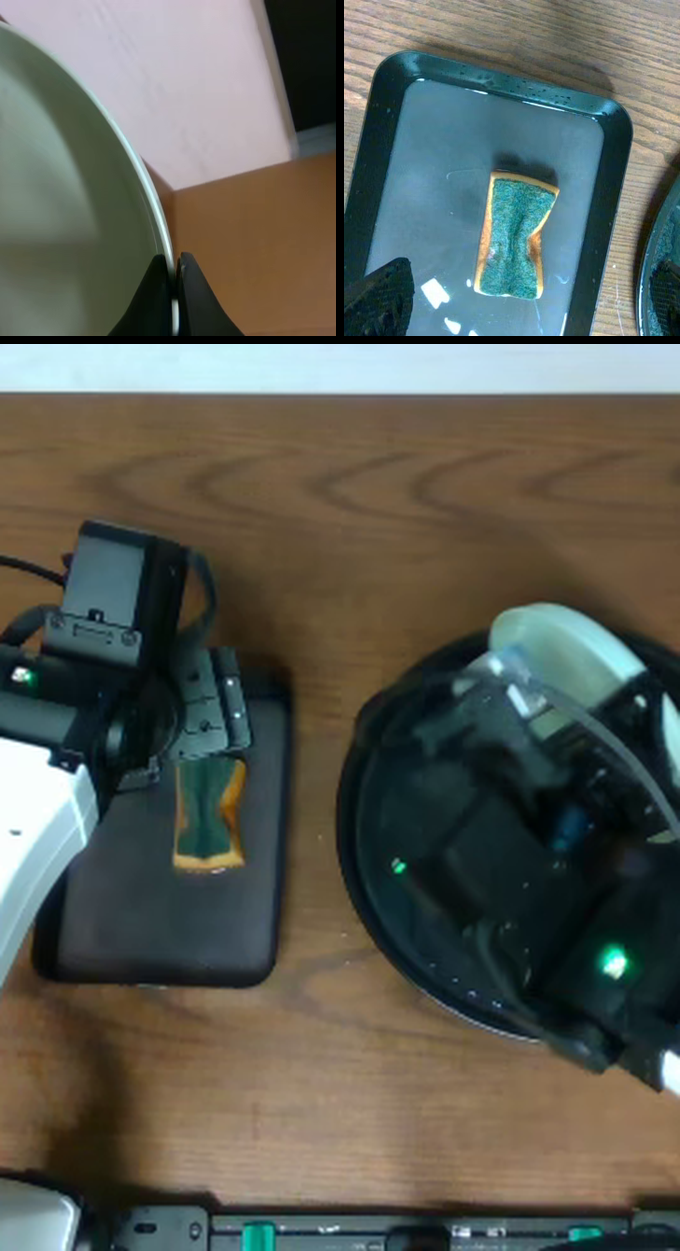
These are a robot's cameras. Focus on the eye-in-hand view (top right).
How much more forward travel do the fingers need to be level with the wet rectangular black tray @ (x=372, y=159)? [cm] 13.2
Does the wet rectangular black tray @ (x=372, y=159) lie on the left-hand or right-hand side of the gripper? left
